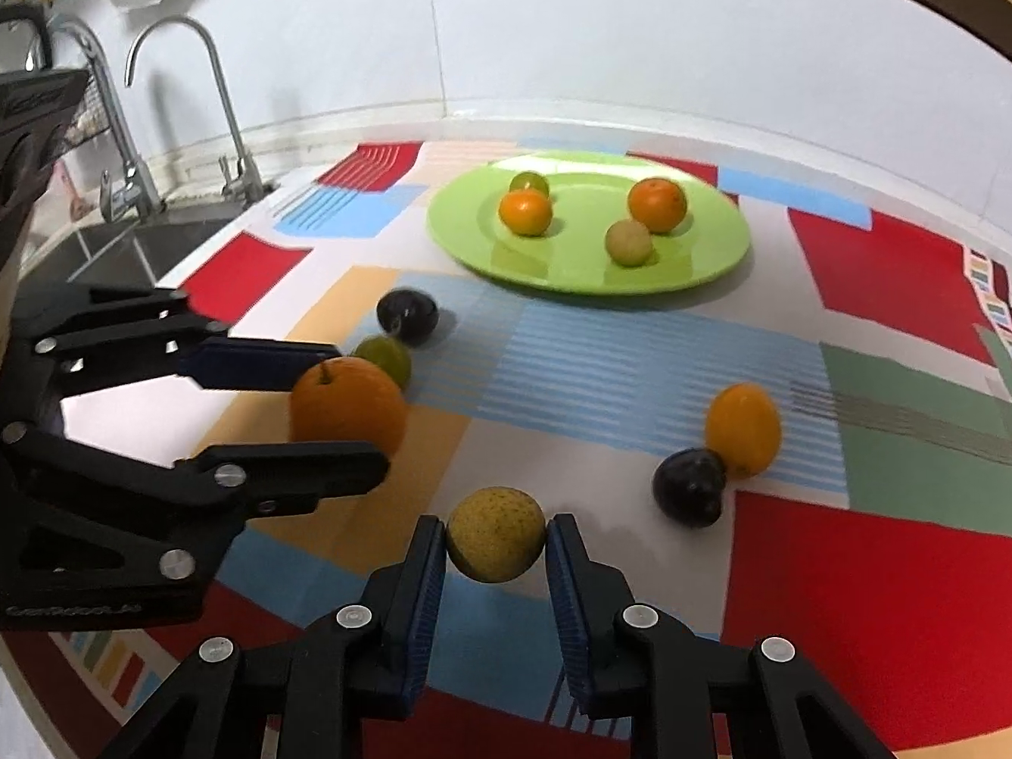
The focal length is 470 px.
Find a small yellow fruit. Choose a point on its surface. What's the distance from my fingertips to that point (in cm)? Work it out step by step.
Where the fingertips would meet: pixel (499, 531), depth ≈ 12.9 cm
Small yellow fruit: pixel (496, 534), depth ≈ 10.9 cm
Forward = object depth - fingertip depth = 10.9 - 12.9 = -2.0 cm
Right of the fingertips ≈ -0.1 cm
Down from the fingertips ≈ -0.5 cm
Total distance = sqrt(forward^2 + right^2 + down^2) = sqrt((-2.0)^2 + (-0.1)^2 + (-0.5)^2) = 2.1 cm
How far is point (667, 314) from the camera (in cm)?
23.3
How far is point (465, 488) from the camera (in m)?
0.17
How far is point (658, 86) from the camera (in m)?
0.33
